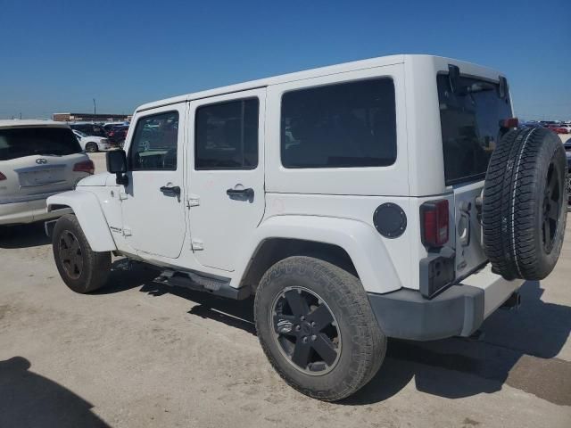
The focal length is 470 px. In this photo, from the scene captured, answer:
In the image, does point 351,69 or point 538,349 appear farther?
point 538,349

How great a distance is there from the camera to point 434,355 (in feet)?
11.9

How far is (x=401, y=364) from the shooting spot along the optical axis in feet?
11.5

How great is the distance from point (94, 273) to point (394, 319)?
138 inches

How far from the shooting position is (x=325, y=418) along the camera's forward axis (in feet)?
9.38

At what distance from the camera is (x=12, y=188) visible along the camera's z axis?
7.13 metres

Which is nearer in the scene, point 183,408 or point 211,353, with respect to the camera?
point 183,408

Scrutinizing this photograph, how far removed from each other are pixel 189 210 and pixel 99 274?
184cm

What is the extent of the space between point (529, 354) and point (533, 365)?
0.57 ft

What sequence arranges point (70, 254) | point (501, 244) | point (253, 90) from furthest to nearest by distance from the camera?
1. point (70, 254)
2. point (253, 90)
3. point (501, 244)

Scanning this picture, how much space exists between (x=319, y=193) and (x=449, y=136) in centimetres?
81

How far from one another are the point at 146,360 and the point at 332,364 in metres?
1.59

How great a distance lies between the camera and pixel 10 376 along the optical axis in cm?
349

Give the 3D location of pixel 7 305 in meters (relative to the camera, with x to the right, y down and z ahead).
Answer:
(-2.95, 0.97, 5.04)

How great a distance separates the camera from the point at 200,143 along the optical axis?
371 cm

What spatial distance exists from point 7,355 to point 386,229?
3.24m

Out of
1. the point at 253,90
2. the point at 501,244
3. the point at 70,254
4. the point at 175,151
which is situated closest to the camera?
the point at 501,244

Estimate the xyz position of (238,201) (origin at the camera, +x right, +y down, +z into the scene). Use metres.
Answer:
(-0.33, -0.09, 3.38)

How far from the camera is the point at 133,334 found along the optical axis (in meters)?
4.15

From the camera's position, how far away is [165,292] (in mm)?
5211

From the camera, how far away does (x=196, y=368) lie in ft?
11.5

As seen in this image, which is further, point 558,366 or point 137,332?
point 137,332

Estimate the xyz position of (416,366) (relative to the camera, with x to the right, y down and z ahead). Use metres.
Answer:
(0.95, 1.12, 3.46)
